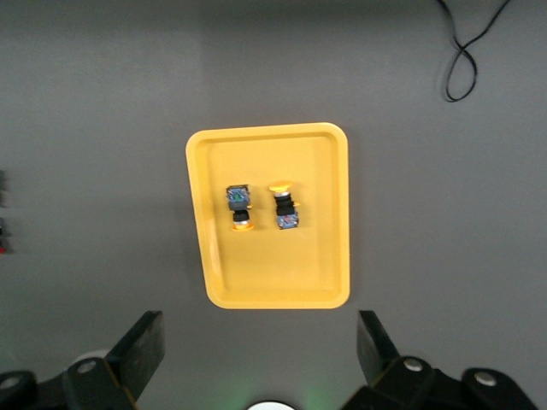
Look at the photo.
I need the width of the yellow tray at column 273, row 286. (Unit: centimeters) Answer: 27 centimeters
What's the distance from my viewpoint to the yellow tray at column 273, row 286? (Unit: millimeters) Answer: 641 millimeters
